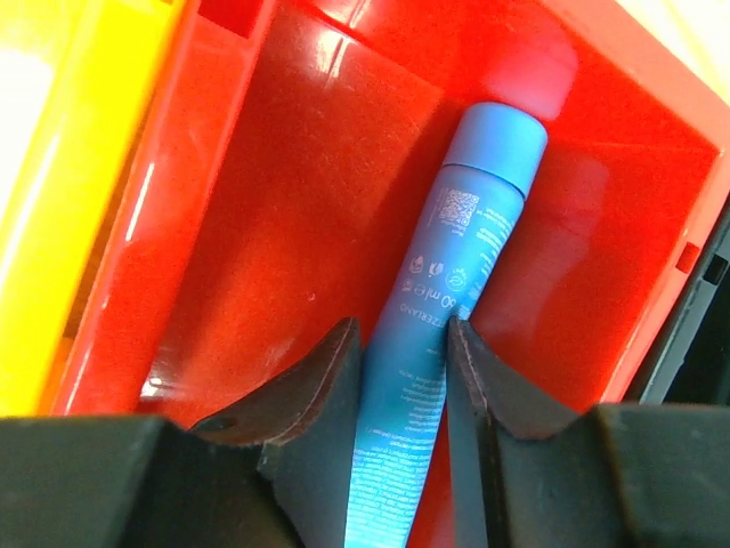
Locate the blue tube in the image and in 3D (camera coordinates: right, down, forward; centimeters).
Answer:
(457, 240), at (2.5, -0.9, 13.2)

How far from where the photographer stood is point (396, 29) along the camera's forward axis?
0.131 meters

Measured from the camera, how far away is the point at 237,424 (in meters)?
0.074

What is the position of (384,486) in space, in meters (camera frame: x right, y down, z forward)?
(0.005, 0.055, 0.127)

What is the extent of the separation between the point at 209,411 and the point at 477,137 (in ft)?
0.389

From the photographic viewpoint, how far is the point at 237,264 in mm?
150

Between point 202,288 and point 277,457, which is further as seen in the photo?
point 202,288

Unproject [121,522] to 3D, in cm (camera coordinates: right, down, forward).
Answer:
(-1.5, 1.5, 3.1)

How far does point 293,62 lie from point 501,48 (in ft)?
0.192

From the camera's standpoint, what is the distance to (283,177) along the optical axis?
14.8 cm

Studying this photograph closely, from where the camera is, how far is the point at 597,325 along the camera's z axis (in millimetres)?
120

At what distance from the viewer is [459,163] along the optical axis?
0.138 m

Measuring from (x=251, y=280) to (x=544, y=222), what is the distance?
91 millimetres

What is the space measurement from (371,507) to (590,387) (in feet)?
0.208

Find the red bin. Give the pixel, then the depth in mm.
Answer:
(298, 171), 149 mm

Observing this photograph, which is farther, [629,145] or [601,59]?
[629,145]

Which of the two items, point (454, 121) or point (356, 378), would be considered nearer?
point (356, 378)

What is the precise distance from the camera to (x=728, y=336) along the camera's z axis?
0.199m

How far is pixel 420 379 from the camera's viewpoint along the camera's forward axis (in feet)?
0.424
